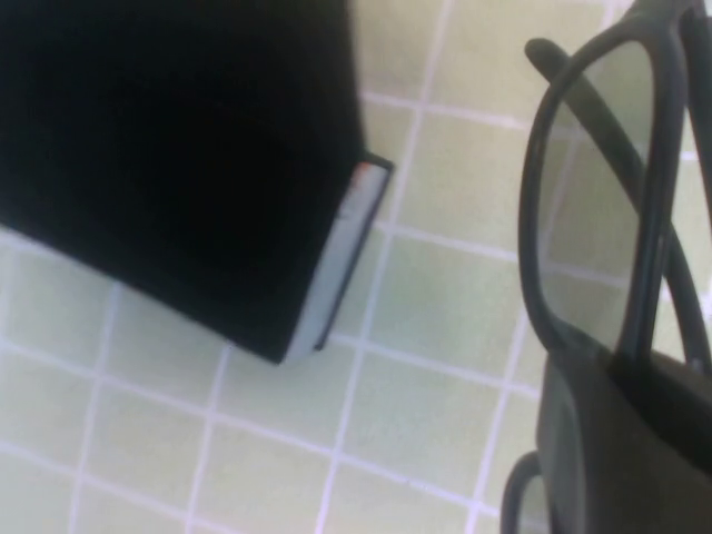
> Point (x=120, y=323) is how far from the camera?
Around 255mm.
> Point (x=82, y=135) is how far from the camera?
Around 221mm.
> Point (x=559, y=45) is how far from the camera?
Around 210mm.
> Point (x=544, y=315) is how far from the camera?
Around 212mm.
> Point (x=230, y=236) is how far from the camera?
Around 203mm.
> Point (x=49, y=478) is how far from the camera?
Around 269mm.
